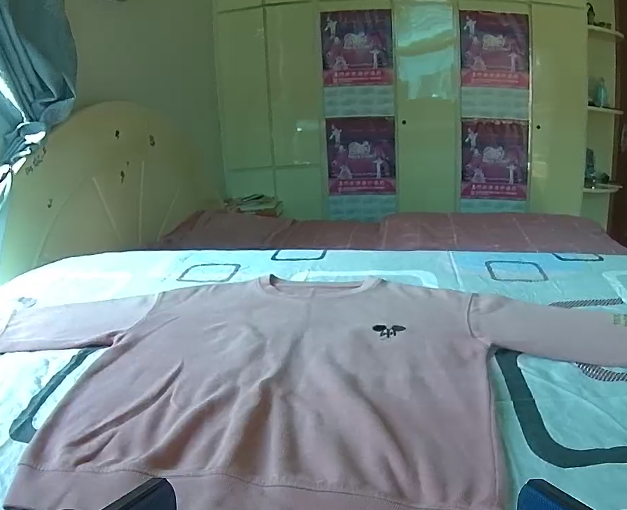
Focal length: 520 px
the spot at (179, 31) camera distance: 2.35 meters
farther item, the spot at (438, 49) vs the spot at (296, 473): the spot at (438, 49)
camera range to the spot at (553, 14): 2.41 meters
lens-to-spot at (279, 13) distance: 2.67 meters
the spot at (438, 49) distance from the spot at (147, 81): 1.49 meters
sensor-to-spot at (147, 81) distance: 2.07 meters
